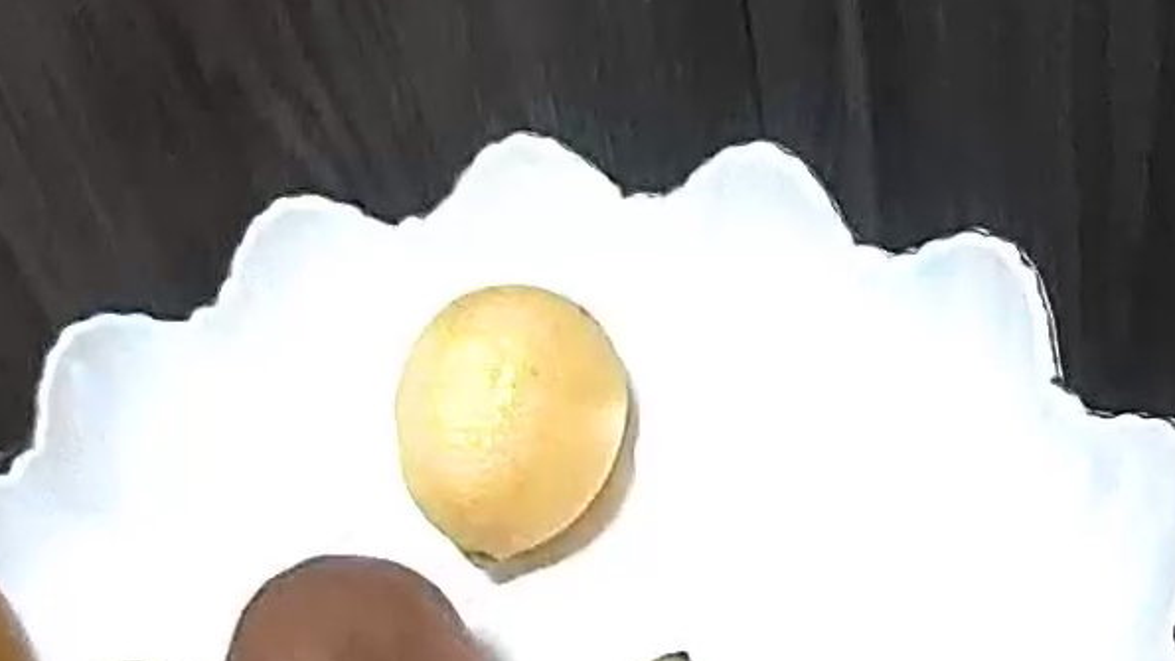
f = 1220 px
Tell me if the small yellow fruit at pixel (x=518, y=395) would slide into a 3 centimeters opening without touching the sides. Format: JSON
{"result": false}

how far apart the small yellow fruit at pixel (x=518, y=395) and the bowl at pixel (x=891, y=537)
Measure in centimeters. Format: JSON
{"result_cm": 8.5}

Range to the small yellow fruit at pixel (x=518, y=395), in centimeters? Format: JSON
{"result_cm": 26.0}

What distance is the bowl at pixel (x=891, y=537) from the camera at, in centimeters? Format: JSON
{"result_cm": 25.6}

